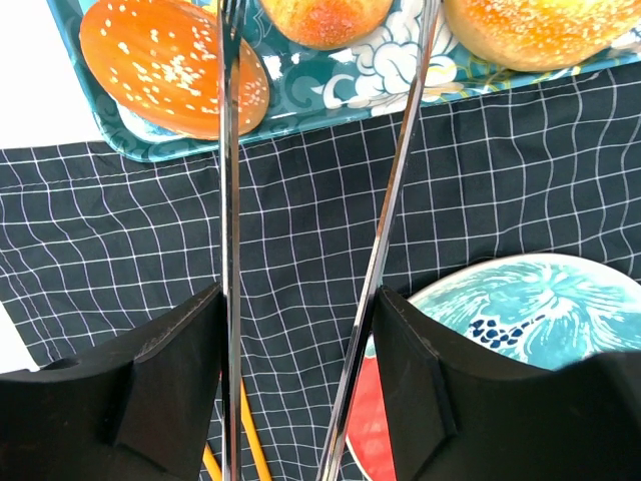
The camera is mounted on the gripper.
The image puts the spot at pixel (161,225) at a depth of two hundred thirty-one millimetres.
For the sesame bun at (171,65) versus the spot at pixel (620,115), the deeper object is the spot at pixel (620,115).
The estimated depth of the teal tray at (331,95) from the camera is two hundred three millimetres.
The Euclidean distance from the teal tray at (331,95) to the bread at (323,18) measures forty-four millimetres.
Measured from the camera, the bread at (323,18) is one hundred sixty-two millimetres away.
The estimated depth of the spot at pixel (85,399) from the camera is fifty-seven millimetres.
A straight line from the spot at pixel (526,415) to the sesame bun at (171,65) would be one hundred sixty-seven millimetres long.
